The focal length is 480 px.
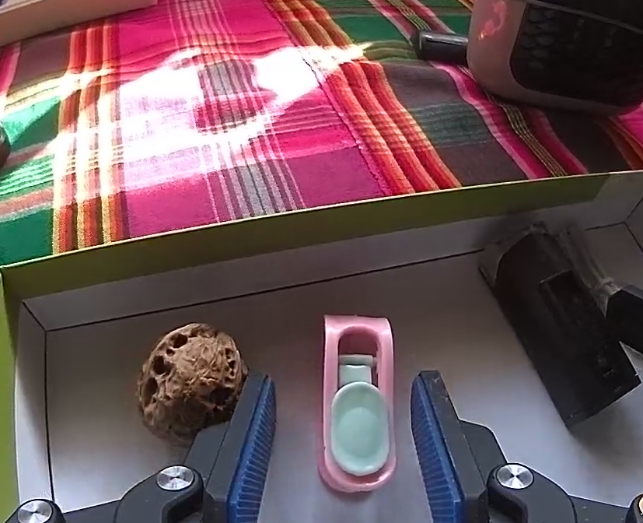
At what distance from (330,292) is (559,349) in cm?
7.5

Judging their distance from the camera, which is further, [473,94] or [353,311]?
[473,94]

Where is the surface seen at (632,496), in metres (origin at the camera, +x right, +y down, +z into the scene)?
(0.100, 0.077, 0.118)

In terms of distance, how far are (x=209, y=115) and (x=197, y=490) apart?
0.531ft

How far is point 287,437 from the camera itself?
0.125 meters

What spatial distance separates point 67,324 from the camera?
134 mm

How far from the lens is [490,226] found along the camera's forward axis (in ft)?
0.505

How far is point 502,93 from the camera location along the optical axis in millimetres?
218

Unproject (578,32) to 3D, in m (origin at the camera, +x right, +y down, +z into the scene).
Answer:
(0.119, -0.107, 0.182)

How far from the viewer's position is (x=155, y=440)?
0.394 feet

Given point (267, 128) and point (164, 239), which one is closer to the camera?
point (164, 239)

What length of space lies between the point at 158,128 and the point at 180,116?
0.012 meters

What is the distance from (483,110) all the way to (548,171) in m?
0.045

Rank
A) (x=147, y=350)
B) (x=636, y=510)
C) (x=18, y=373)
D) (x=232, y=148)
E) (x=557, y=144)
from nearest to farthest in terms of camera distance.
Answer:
(x=636, y=510), (x=18, y=373), (x=147, y=350), (x=232, y=148), (x=557, y=144)

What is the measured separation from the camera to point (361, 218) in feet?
0.441

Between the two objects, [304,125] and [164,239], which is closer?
[164,239]

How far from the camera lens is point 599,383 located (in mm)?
122

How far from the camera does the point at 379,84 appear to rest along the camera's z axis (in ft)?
0.731

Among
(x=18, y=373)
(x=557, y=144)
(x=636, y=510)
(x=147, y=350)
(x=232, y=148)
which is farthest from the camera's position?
(x=557, y=144)

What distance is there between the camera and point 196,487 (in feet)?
0.252

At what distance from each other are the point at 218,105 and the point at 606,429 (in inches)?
7.85

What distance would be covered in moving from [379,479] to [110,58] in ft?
0.773

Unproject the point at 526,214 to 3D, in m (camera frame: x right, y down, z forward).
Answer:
(0.071, -0.016, 0.154)
